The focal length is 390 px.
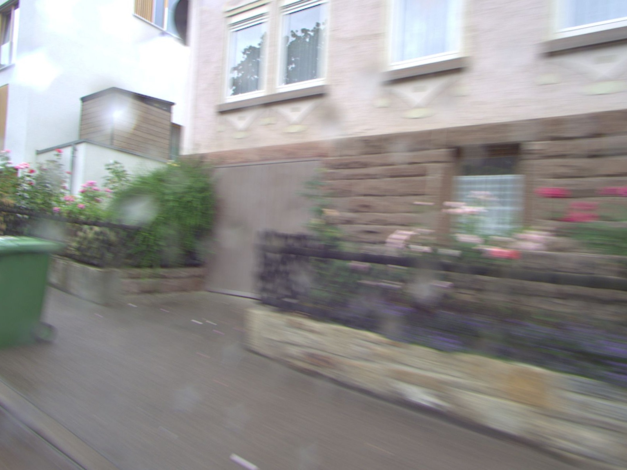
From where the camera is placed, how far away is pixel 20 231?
7781mm

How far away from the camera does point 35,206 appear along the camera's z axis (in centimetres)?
859

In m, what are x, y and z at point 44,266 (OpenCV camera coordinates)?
(-2.84, 0.32, 4.13)

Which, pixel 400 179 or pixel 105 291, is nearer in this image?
pixel 400 179

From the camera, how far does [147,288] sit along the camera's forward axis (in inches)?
250

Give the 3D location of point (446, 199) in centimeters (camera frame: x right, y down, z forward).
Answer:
(175, -44, 507)

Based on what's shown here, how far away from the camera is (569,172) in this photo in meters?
4.34

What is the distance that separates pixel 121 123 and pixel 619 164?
494 inches

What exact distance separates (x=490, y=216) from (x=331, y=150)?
2484mm

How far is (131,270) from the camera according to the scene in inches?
243

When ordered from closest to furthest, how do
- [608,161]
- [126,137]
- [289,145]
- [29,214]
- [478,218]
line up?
1. [478,218]
2. [608,161]
3. [289,145]
4. [29,214]
5. [126,137]

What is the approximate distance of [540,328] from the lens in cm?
287

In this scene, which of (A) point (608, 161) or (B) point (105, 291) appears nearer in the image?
(A) point (608, 161)

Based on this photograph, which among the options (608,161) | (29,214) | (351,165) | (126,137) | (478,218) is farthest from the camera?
(126,137)

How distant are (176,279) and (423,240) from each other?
4364mm

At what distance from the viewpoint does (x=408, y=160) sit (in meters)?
5.33

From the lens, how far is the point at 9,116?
13.3m

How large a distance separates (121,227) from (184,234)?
1118mm

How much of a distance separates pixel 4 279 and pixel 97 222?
299 centimetres

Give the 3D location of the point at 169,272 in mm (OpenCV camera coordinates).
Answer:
(-2484, 615, 6686)

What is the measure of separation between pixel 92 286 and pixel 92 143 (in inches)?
252

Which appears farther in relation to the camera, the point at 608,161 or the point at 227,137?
the point at 227,137

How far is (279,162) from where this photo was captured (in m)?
6.50
